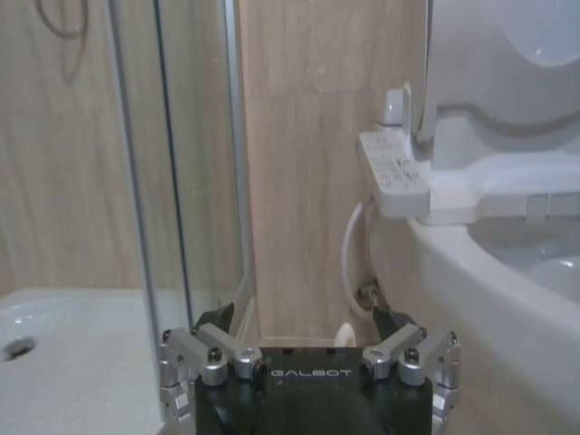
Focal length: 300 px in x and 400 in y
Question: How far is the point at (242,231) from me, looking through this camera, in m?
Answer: 0.904 meters

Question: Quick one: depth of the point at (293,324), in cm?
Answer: 92.4 centimeters

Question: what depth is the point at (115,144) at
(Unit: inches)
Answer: 34.5 inches

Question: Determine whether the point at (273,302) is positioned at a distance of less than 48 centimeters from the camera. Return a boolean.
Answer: false

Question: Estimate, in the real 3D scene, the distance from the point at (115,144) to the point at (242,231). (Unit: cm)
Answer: 42.4 centimeters

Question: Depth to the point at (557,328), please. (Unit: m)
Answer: 0.261 meters

